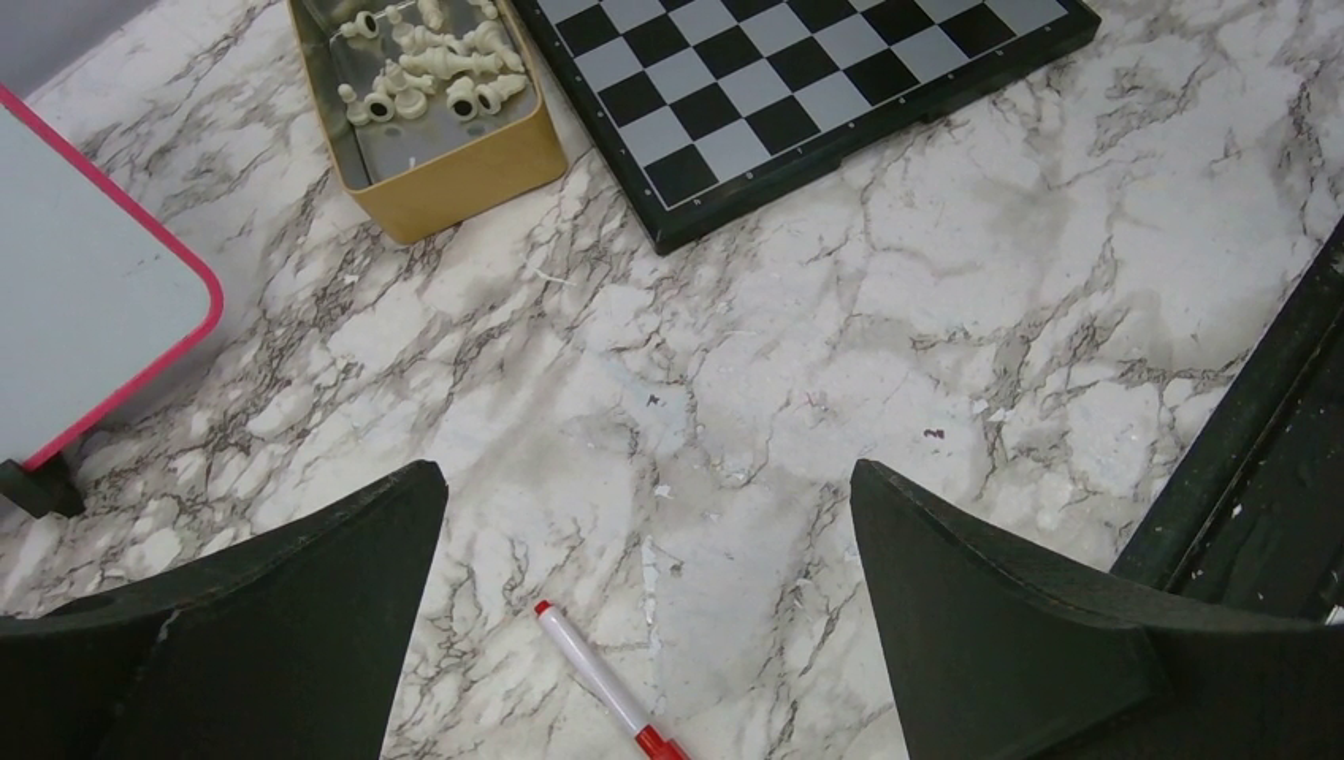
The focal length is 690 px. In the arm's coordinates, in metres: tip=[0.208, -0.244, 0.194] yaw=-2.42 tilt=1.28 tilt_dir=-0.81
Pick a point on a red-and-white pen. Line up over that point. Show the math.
Red-and-white pen: at (614, 695)
Spot straight below the gripper: (708, 583)
Offset right in the picture: about -0.042 m
Offset up in the picture: about -0.047 m
Picture right, in the arm's axes = (cos(yaw), sin(yaw)) = (cos(-2.42), sin(-2.42)) = (-0.751, -0.661)
Picture up, in the arm's axes = (-sin(yaw), cos(yaw)) = (0.661, -0.751)
Move = offset right * picture right + offset up * picture up = -0.042 * (-0.751, -0.661) + (-0.047) * (0.661, -0.751) = (0.000, 0.063) m
New position = tip + move = (0.208, -0.244) + (0.000, 0.063) = (0.208, -0.181) m
Distance to move = sqrt(0.000^2 + 0.063^2) = 0.063 m
Lined up before the move (within 0.02 m)? 0.063 >= 0.02, so no
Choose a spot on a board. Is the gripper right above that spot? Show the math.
Board: at (729, 94)
Spot straight below the gripper: (708, 583)
Offset right in the picture: about 0.021 m
Offset up in the picture: about 0.265 m
Picture right, in the arm's axes = (cos(yaw), sin(yaw)) = (cos(-2.42), sin(-2.42)) = (-0.751, -0.661)
Picture up, in the arm's axes = (-sin(yaw), cos(yaw)) = (0.661, -0.751)
Move = offset right * picture right + offset up * picture up = 0.021 * (-0.751, -0.661) + 0.265 * (0.661, -0.751) = (0.159, -0.213) m
New position = tip + move = (0.208, -0.244) + (0.159, -0.213) = (0.367, -0.457) m
Distance to move = sqrt(0.159^2 + (-0.213)^2) = 0.266 m
Lined up (within 0.02 m)? 0.266 >= 0.02, so no
